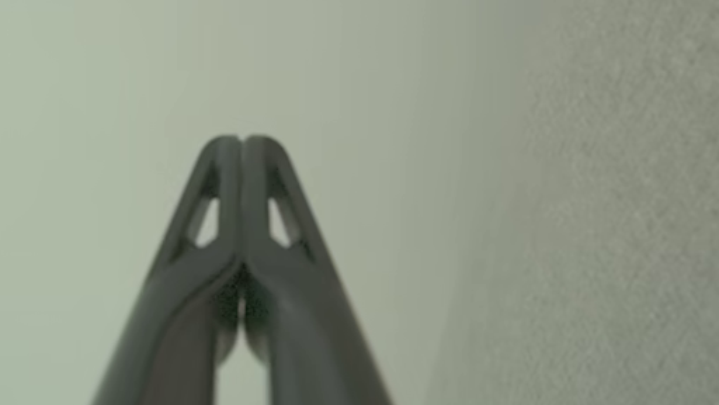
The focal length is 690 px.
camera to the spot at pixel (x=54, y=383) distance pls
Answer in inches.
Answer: About 43.4 inches from the camera.
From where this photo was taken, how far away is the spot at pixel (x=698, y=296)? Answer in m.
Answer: Looks like 0.236 metres.
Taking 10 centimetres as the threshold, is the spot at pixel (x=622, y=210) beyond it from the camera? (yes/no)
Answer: yes
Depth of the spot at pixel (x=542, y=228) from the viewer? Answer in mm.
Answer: The spot at pixel (x=542, y=228) sits about 364 millimetres away.
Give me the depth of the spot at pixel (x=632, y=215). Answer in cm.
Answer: Its depth is about 27.4 centimetres.
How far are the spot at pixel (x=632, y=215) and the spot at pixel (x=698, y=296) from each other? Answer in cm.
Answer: I'd say 4.5 centimetres.
